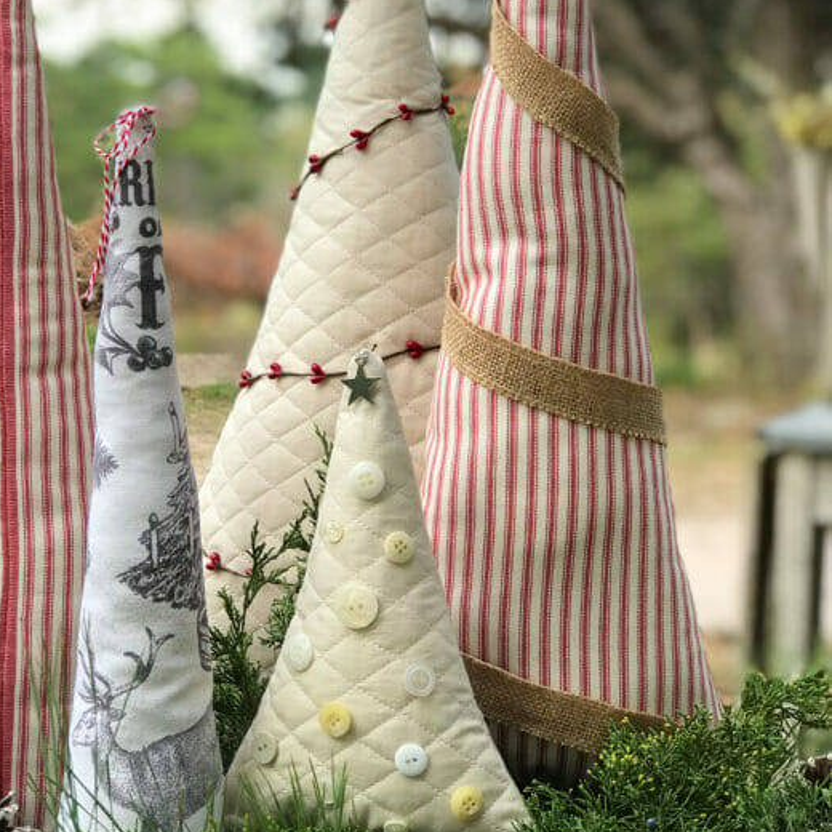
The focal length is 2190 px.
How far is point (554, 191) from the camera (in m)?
0.897
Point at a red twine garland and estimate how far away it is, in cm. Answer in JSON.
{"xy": [112, 176], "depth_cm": 81.8}
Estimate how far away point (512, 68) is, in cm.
91.2
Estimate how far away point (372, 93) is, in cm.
97.8
